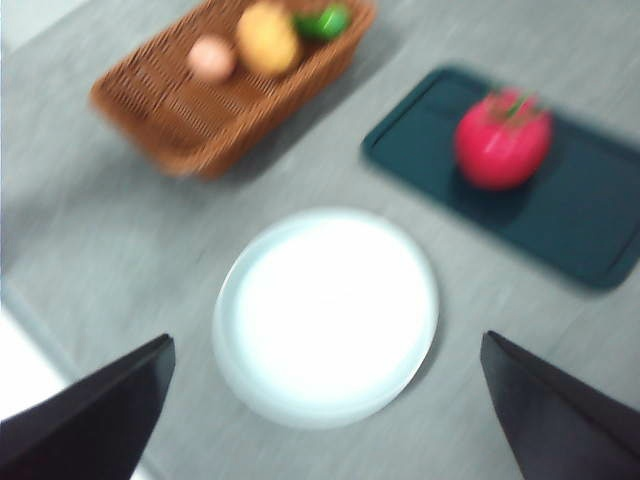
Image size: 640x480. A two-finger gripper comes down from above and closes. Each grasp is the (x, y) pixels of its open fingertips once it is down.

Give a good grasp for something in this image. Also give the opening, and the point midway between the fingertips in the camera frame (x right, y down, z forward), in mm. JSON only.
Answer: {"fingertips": [[447, 137], [553, 156]], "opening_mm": 90, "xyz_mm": [152, -82, 402]}

